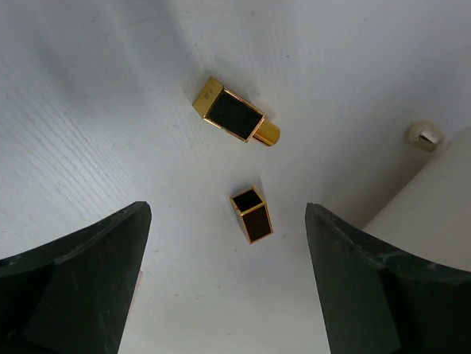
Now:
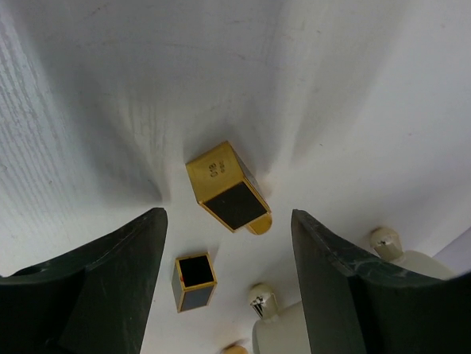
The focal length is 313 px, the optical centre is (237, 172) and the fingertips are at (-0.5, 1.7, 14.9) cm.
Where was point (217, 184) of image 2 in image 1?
[209, 101]
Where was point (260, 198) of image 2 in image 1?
[247, 103]
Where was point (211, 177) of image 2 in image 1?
[206, 100]
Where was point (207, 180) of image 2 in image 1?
[205, 103]
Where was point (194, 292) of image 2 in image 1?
[250, 216]
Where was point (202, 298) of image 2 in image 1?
[263, 225]
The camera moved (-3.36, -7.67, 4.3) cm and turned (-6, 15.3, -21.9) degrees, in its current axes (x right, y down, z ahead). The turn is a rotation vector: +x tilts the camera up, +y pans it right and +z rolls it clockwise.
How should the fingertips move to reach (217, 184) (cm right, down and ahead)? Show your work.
Match in image 1: (209, 101)
Lens distortion: small
Corrected for the turn = (209, 101) rotated by (6, -15.3, 21.9) degrees = (159, 39)
Shift in y = 39 - 184 = -145 px
Pixels from centre = 39 - 172 = -133 px
Depth = (focal length * move down - pixels from centre * move ahead) / shift = (313 * (-7.67) - (-133) * 4.3) / (-145) = (-2400.71 - (-571.9)) / (-145) = -1828.81 / (-145) = 12.6 cm
Right of the camera = (x - centre x) * depth / focal length = (217 - 237) * 12.6 / 313 = -0.8 cm
Down from the camera = (y - centre y) * depth / focal length = (184 - 172) * 12.6 / 313 = 0.5 cm
Offset = (right, down, depth) - fingertips = (-0.8, 0.5, 12.6) - (-0.5, 1.7, 14.9) = (-0.3, -1.2, -2.3) cm
Between the fingers? no
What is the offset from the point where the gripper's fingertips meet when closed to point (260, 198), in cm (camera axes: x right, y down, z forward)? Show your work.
Match in image 1: (247, 103)
Lens distortion: small
Corrected for the turn = (247, 103) rotated by (6, -15.3, 21.9) degrees = (196, 60)
Shift in y = 60 - 198 = -138 px
Pixels from centre = 60 - 172 = -112 px
Depth = (focal length * move down - pixels from centre * move ahead) / shift = (313 * (-7.67) - (-112) * 4.3) / (-138) = (-2400.71 - (-481.6)) / (-138) = -1919.11 / (-138) = 13.9 cm
Right of the camera = (x - centre x) * depth / focal length = (260 - 237) * 13.9 / 313 = 1.0 cm
Down from the camera = (y - centre y) * depth / focal length = (198 - 172) * 13.9 / 313 = 1.2 cm
Offset = (right, down, depth) - fingertips = (1.0, 1.2, 13.9) - (-0.5, 1.7, 14.9) = (1.5, -0.5, -1.0) cm
Between the fingers? maybe
